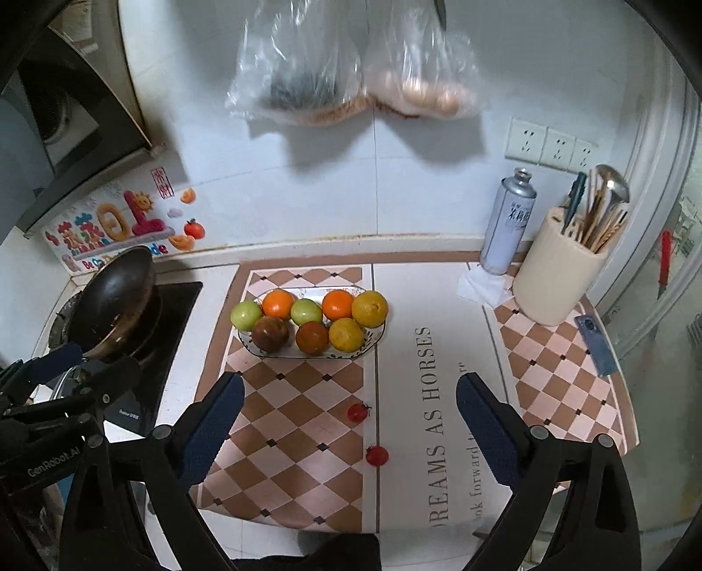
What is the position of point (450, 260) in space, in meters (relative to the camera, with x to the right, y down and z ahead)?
(0.237, -0.088, 0.599)

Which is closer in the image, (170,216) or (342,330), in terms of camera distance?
(342,330)

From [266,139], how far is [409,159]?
27.0cm

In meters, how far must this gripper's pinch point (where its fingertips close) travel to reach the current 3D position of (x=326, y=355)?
0.33

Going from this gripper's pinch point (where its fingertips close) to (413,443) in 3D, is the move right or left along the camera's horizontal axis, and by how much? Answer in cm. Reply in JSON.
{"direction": "right", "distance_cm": 9.6}

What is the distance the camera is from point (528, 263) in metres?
0.46

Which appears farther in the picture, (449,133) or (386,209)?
(386,209)

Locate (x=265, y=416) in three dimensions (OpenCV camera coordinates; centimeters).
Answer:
(-13.8, 19.4, 40.5)

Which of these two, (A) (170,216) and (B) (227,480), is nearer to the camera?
(B) (227,480)

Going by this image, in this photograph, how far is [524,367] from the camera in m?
0.41

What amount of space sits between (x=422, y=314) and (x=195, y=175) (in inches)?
21.69

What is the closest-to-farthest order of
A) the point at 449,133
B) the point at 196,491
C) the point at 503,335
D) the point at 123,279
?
the point at 196,491 < the point at 449,133 < the point at 503,335 < the point at 123,279

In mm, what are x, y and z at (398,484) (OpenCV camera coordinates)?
(71, 270, 322)

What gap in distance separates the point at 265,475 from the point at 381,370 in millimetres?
260

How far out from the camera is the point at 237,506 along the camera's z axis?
302 mm

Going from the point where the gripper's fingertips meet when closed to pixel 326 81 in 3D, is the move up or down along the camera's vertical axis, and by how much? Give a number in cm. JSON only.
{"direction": "up", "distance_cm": 32.5}

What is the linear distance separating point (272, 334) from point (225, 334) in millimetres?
151

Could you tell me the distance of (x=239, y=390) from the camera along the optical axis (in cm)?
10.5

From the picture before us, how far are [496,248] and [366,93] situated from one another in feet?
1.32

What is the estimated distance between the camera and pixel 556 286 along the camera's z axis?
0.39 meters

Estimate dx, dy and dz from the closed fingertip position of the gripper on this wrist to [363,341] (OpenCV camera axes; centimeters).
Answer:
(2.3, 3.4, 31.6)

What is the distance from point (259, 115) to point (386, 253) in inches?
16.07

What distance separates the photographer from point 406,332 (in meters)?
0.49

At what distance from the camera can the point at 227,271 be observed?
638 mm

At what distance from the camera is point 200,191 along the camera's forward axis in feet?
1.63

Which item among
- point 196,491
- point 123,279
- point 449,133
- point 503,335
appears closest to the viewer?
point 196,491

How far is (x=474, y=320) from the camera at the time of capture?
49.1 cm
